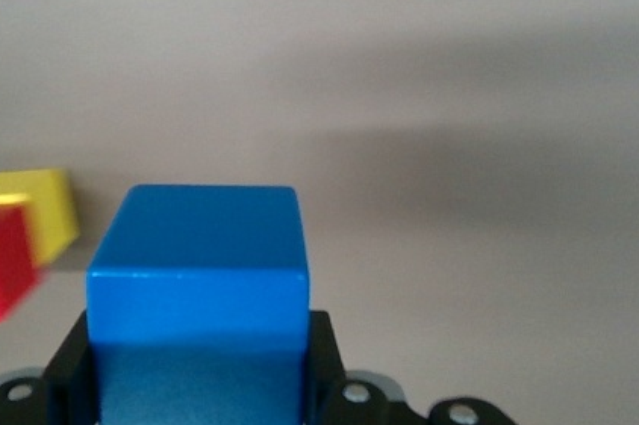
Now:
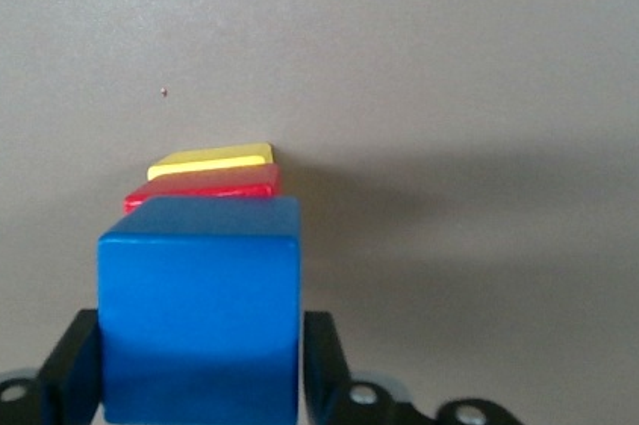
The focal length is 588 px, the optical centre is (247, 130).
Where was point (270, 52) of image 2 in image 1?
[49, 105]
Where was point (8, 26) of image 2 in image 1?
out of view
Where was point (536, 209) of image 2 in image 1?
hidden
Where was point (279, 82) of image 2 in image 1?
[58, 127]
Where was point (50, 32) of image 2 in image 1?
out of view
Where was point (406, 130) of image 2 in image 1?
[150, 166]
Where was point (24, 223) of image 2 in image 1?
out of view
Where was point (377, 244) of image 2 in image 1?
hidden
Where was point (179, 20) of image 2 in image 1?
out of view
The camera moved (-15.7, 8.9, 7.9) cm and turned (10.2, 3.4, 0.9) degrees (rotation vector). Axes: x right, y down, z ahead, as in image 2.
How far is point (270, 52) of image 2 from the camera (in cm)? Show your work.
In image 1: (49, 105)
Lens distortion: small
Without the rotation = (49, 105) rotated by (-10.2, -3.4, -0.9) degrees = (8, 214)
Parallax in x = 8 - 270 = -262 px
Pixels from centre = 8 - 247 = -239 px
Depth = (focal length * move right - pixels from centre * move ahead) / parallax = (588 * (-15.7) - (-239) * 7.9) / (-262) = (-9231.6 - (-1888.1)) / (-262) = -7343.5 / (-262) = 28.0 cm
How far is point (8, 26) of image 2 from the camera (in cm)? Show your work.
In image 1: out of view, so can't triangulate
Estimated depth ~ 29.0 cm
